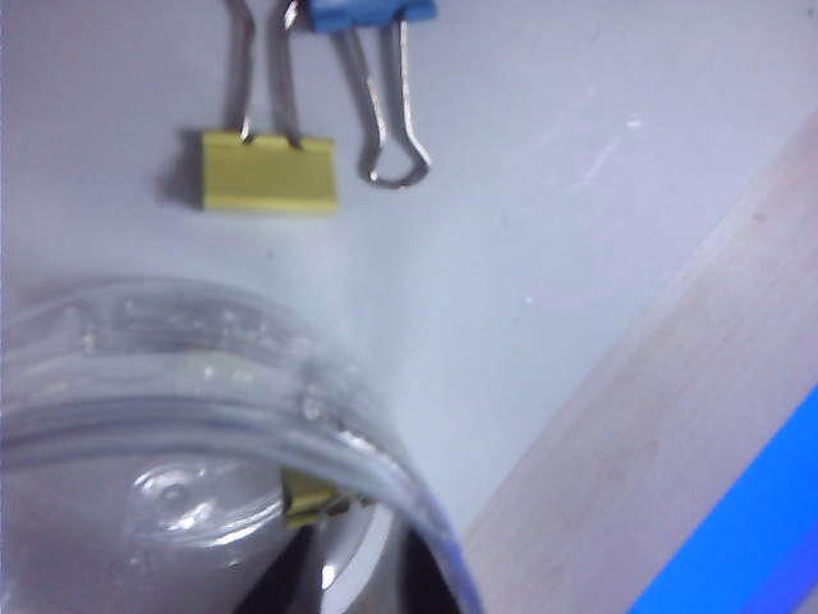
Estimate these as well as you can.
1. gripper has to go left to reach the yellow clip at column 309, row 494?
yes
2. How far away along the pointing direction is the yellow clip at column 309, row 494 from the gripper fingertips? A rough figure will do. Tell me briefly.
Estimated 33 millimeters.
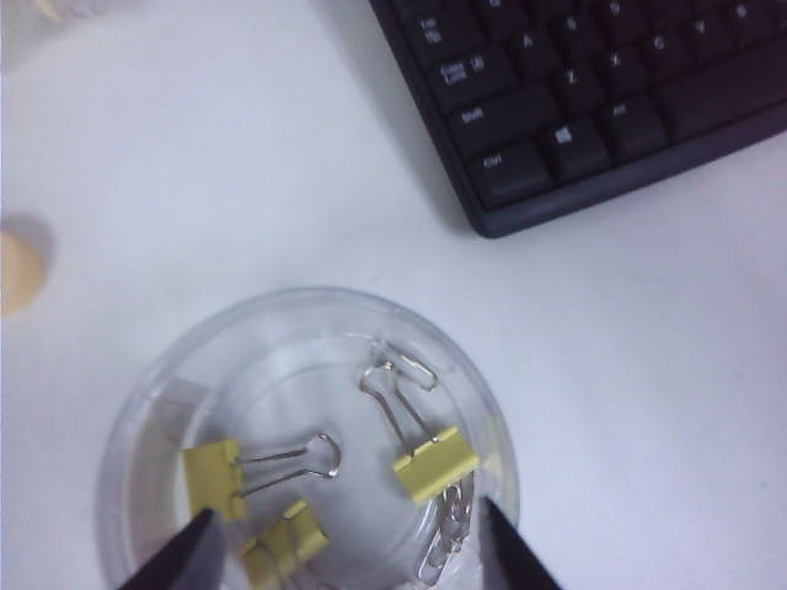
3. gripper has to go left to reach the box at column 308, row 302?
yes
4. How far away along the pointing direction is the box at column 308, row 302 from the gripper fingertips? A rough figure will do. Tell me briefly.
Estimated 115 millimeters.
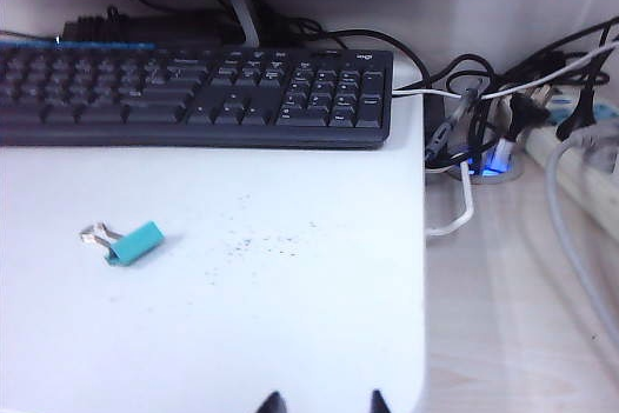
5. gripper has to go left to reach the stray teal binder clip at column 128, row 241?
yes
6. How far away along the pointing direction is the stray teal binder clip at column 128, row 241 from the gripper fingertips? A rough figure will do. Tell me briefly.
Estimated 156 millimeters.
